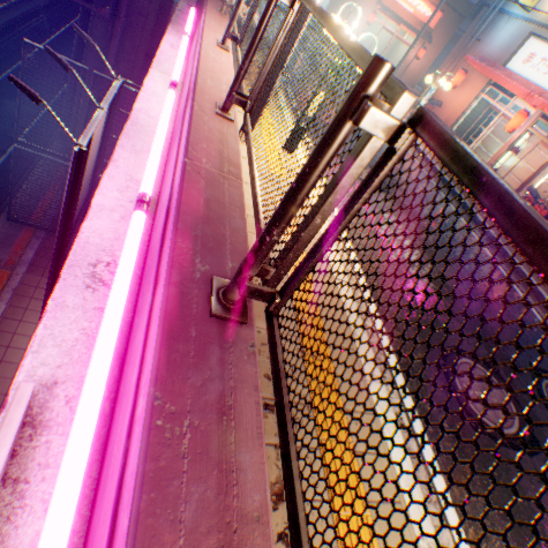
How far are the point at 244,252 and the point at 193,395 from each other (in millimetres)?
1030

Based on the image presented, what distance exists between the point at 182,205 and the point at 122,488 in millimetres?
1545

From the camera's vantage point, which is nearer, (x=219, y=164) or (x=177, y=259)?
(x=177, y=259)

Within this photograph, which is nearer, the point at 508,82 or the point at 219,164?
the point at 219,164

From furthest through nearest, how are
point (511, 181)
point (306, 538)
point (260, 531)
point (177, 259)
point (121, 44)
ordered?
point (511, 181), point (121, 44), point (177, 259), point (260, 531), point (306, 538)

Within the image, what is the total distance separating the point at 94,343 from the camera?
2.29m

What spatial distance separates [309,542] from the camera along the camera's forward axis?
4.13 ft

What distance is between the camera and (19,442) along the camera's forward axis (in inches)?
70.8

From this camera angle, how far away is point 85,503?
6.31 ft

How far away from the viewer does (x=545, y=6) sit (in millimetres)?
15512

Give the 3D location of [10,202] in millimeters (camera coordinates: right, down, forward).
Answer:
(-6849, -1888, 9700)

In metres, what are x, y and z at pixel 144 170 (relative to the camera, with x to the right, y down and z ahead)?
(-1.31, -1.06, 3.75)

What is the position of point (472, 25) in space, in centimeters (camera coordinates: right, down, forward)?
(1067, -1338, 1919)

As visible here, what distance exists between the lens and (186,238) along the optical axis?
215 centimetres

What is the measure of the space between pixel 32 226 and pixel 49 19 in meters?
19.5

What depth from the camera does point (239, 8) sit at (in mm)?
5086

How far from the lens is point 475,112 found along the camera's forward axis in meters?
18.4

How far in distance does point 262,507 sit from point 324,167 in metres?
1.27

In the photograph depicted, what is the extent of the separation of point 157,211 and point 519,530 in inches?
180

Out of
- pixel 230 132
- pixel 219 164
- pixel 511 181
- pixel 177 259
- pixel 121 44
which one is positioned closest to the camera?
pixel 177 259

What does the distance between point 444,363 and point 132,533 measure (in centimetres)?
461

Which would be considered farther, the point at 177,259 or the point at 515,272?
the point at 515,272

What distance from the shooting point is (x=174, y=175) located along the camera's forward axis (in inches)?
117
